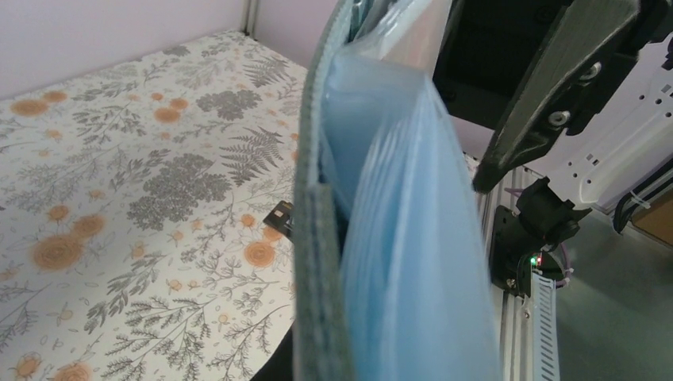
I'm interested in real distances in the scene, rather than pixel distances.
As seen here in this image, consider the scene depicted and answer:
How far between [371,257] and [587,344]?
62.3cm

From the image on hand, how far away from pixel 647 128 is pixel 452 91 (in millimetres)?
393

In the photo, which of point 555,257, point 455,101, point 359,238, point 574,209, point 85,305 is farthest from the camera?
point 555,257

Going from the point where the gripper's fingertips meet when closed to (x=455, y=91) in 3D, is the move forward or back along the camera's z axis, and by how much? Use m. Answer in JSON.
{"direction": "forward", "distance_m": 0.072}

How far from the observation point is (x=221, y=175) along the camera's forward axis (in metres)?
0.52

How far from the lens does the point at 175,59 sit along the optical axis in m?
0.69

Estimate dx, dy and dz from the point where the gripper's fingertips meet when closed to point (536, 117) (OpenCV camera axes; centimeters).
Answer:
(6.1, -5.7, 1.3)

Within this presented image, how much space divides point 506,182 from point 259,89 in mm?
574

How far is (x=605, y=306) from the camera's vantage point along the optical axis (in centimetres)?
58.2

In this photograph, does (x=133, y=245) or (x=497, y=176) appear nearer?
(x=497, y=176)

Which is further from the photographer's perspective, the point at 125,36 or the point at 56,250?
the point at 125,36

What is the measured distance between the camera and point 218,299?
394 mm

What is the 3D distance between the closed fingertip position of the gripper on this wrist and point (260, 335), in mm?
325

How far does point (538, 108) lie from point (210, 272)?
395 millimetres

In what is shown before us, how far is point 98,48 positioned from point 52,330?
48.0cm

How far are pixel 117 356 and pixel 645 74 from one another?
905mm

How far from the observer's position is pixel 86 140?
1.604ft

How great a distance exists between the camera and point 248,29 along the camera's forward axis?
3.003 ft

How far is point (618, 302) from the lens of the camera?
599 millimetres

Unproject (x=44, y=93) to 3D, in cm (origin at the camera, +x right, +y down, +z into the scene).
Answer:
(-45.2, -14.8, 52.4)

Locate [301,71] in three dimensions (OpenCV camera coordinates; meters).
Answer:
(-0.088, -0.285, 0.825)

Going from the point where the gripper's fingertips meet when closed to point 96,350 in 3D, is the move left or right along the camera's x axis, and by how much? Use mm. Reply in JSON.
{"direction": "left", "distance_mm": 233}

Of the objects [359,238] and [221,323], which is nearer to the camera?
[359,238]

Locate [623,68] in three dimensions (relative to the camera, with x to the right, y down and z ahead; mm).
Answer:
(121, -51, 145)

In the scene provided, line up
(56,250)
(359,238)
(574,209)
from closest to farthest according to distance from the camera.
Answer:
(359,238) < (56,250) < (574,209)

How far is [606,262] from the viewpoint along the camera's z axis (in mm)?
671

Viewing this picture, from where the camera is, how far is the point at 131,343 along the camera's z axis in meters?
0.34
